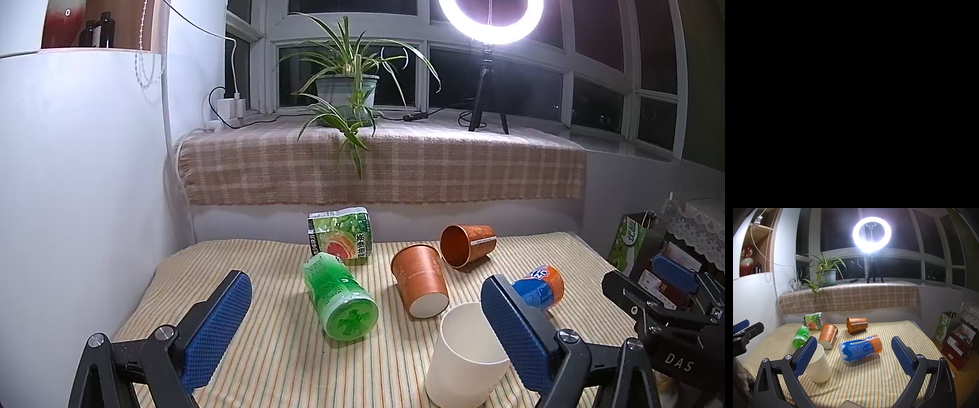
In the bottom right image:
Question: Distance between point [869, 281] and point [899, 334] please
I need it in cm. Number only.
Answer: 34.9

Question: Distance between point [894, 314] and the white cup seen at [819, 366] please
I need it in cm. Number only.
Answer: 46.9

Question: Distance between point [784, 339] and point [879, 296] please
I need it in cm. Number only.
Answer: 54.0

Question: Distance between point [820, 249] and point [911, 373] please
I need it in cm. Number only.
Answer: 143.3

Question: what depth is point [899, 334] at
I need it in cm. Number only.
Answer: 36.6

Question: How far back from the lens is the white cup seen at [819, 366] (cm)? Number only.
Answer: 16.9

